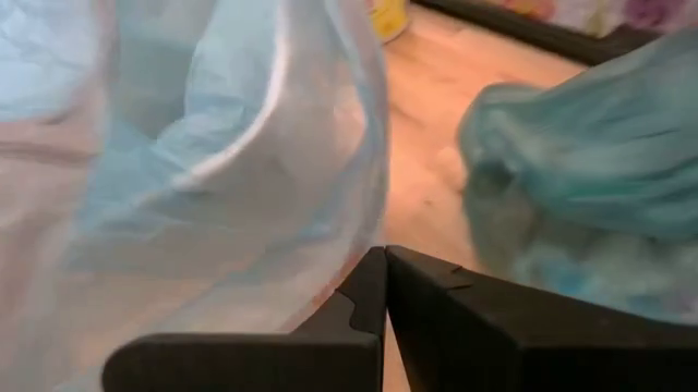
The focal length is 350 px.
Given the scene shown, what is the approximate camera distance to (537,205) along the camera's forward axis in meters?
0.23

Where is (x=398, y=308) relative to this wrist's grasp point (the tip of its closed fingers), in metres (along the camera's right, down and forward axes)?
(0.000, 0.006, -0.030)

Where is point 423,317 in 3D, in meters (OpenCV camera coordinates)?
(0.013, 0.022, 0.064)

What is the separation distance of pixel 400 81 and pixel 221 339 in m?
0.53

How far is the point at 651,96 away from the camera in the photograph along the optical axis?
190 mm

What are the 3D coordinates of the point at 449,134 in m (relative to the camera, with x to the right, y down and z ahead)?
(0.125, -0.081, 0.443)

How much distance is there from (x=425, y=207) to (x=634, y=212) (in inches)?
8.78

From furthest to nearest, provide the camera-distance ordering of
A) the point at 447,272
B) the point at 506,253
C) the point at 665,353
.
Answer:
the point at 506,253, the point at 447,272, the point at 665,353

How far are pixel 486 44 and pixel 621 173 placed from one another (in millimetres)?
374

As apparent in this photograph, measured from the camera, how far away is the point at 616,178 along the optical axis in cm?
19.1

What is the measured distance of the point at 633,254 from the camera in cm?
22.8

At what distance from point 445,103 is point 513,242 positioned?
0.27 meters

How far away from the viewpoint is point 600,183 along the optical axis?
0.20 meters

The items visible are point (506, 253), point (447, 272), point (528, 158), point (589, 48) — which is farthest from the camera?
point (589, 48)

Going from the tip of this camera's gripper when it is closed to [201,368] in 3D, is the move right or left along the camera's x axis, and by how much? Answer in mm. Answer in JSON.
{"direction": "left", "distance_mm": 26}

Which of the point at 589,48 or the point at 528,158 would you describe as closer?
the point at 528,158

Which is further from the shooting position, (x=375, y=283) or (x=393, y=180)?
(x=393, y=180)

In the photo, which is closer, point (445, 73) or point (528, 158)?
point (528, 158)

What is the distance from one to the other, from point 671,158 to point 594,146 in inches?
1.32

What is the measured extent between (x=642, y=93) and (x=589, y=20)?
52.25 inches

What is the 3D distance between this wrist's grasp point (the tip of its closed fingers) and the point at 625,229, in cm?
17.1

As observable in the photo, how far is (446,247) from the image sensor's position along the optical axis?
14.57 inches

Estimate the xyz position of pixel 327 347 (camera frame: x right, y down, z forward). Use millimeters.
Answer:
(-2, 16, 37)

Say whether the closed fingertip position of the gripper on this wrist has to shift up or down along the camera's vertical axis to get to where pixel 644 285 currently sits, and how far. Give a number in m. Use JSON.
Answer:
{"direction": "down", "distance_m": 0.041}

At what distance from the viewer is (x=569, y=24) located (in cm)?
126.3

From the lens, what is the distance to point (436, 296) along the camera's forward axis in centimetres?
6.9

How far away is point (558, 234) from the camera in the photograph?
234 millimetres
